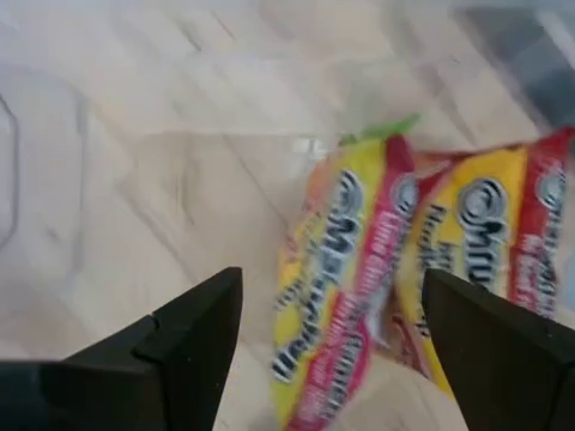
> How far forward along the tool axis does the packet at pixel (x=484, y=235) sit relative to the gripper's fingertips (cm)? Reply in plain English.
The approach-axis offset between the TCP and the packet at pixel (x=484, y=235) is 5.9 centimetres.
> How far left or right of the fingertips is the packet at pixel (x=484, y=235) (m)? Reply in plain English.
The side offset from the fingertips to the packet at pixel (x=484, y=235) works out to 0.070 metres to the right.
